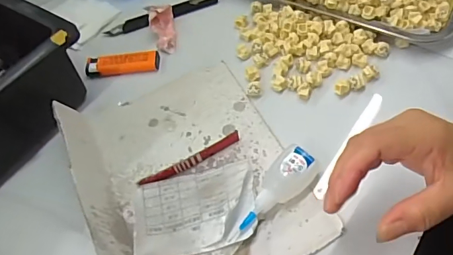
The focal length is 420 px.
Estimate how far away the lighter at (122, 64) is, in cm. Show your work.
Edges: (85, 69), (160, 60)
Physical span: about 8.4 cm
Span in pixels = sqrt((160 - 85)^2 + (69 - 60)^2) = 76 px
Depth = focal length * physical span / span in pixels = 420 * 8.4 / 76 = 46.4 cm
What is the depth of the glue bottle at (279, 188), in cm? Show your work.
Edges: (239, 230), (313, 157)
Physical span: about 9.0 cm
Span in pixels = sqrt((313 - 239)^2 + (230 - 157)^2) = 104 px
Depth = focal length * physical span / span in pixels = 420 * 9.0 / 104 = 36.3 cm
